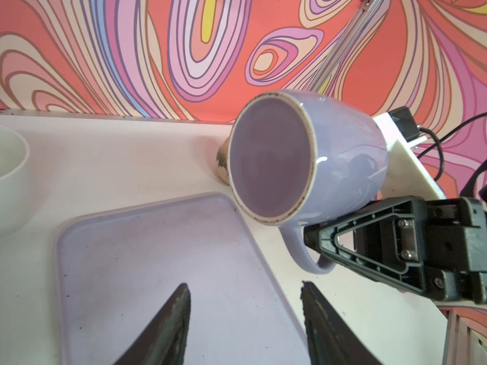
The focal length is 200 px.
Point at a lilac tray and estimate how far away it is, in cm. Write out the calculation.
Pixel: (127, 252)
Edge pixels: (58, 282), (275, 278)
Size in pixels = sqrt((275 - 58)**2 + (282 - 278)**2) = 217 px
Physical size ~ 29.3 cm
Distance from the camera = focal length * physical size / size in pixels = 200 * 29.3 / 217 = 27.0 cm
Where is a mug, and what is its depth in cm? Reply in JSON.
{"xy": [308, 147], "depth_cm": 9.8}
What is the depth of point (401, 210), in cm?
16.0
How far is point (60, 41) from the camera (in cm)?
33.4
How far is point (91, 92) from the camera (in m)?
0.405
